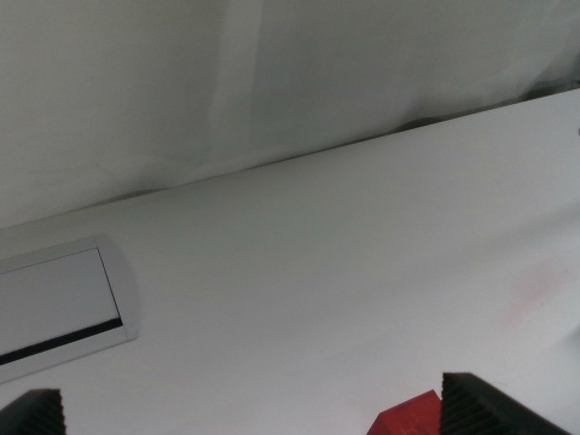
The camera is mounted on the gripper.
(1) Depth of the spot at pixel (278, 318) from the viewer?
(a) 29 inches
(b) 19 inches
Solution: (b)
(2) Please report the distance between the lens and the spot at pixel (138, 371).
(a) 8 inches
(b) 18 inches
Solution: (b)
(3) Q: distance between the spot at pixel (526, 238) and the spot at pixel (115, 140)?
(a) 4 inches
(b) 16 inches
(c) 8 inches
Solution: (b)
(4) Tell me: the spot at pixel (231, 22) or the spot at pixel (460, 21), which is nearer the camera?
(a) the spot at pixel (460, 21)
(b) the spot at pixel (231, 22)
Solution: (b)
